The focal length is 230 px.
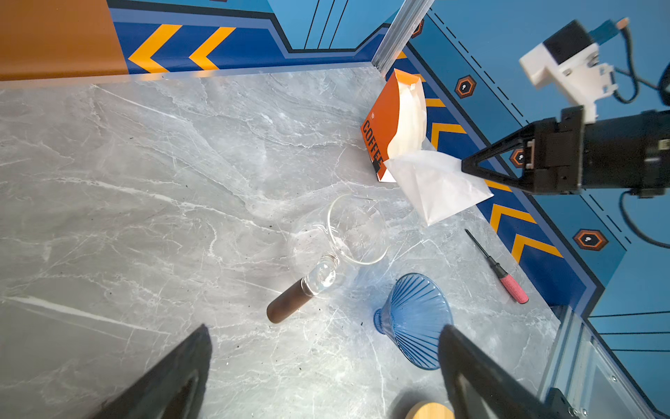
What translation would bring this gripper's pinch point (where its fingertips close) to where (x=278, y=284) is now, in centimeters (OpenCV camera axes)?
(-6.1, 4.5, 20.7)

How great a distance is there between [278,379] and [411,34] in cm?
73.3

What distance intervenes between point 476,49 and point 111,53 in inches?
26.47

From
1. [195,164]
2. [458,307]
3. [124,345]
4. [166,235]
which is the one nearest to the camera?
[124,345]

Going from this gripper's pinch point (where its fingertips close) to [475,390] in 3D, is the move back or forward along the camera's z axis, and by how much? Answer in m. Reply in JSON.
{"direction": "back", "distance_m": 0.019}

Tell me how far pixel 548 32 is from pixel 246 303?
0.664 m

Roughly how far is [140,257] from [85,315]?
61 millimetres

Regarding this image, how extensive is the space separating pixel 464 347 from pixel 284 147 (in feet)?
1.198

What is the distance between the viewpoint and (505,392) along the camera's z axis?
6.3 centimetres

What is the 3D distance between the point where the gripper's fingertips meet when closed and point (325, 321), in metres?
0.230

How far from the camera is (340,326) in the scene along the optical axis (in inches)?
12.21

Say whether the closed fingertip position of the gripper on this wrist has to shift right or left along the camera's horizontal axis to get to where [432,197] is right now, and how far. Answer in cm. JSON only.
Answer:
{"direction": "right", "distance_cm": 13.9}

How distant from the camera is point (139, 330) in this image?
0.231 meters

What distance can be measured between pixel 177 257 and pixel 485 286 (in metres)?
0.519

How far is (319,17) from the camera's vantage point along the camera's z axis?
47.3cm

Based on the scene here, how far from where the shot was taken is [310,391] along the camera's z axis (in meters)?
0.267

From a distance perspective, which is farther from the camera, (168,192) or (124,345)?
(168,192)

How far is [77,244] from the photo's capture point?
23.9 cm

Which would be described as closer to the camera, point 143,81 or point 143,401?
point 143,401

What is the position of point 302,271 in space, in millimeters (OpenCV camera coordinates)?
(-34, 85, 321)

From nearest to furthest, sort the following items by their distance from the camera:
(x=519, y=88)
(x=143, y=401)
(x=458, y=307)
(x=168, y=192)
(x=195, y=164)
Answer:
(x=143, y=401)
(x=168, y=192)
(x=195, y=164)
(x=458, y=307)
(x=519, y=88)

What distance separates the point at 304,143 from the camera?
1.375 feet

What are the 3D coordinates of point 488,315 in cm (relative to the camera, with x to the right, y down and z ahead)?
(29.3, 18.6, 42.3)

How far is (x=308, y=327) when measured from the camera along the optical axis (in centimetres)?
29.4

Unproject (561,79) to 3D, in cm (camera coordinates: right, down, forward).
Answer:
(21.9, -10.9, 21.8)

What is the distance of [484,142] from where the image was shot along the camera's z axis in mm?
561

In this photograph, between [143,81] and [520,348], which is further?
[520,348]
